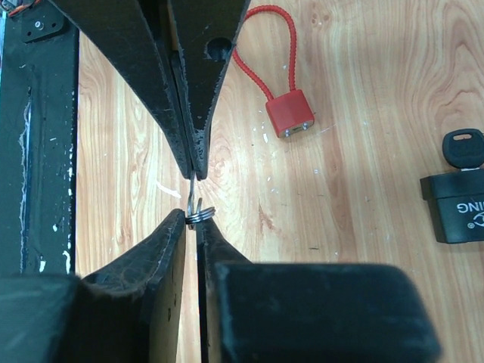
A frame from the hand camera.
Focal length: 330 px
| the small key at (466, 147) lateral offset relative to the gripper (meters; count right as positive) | +0.19 |
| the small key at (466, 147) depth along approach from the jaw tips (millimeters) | 83 |
